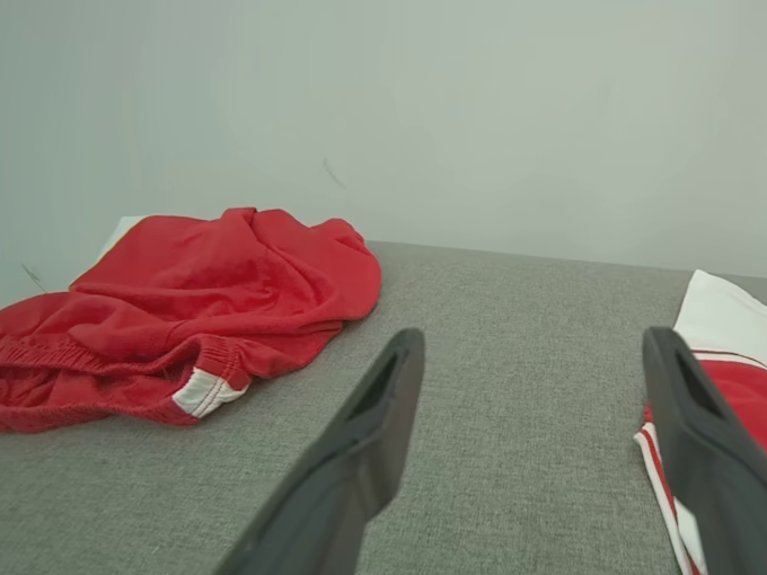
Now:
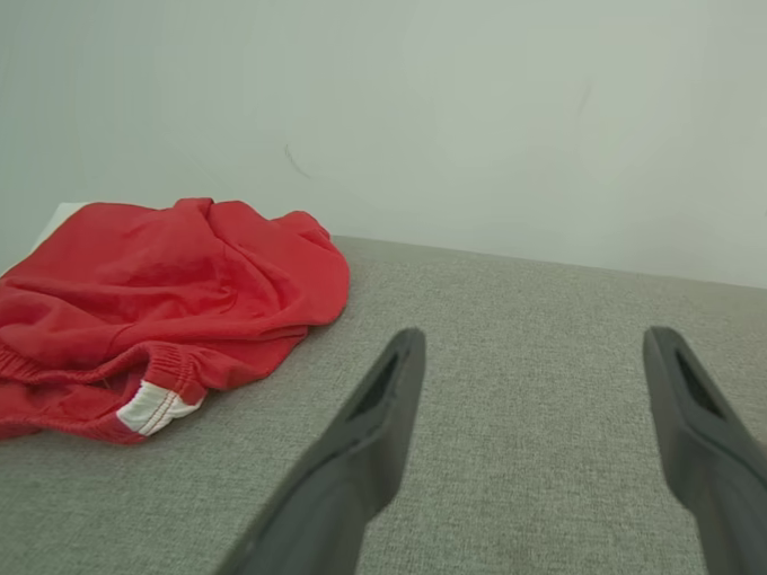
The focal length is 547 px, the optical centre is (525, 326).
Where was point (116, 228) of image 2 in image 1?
[171, 238]
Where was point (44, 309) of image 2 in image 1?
[109, 310]
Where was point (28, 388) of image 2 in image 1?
[97, 379]
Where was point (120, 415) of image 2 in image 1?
[175, 399]
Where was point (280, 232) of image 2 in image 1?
[318, 238]
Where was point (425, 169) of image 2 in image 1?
[454, 175]
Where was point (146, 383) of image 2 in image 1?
[197, 370]
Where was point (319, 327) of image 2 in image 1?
[353, 322]
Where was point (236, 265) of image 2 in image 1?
[277, 267]
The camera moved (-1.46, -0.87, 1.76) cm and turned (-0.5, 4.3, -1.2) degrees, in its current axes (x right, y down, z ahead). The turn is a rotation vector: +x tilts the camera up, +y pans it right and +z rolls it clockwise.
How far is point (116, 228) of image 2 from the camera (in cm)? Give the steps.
Match in image 1: (171, 238)
Lens distortion: too large to triangulate
Depth ~ 36.0 cm
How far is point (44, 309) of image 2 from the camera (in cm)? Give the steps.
Match in image 1: (109, 310)
Lens distortion: too large to triangulate
Depth ~ 26.9 cm
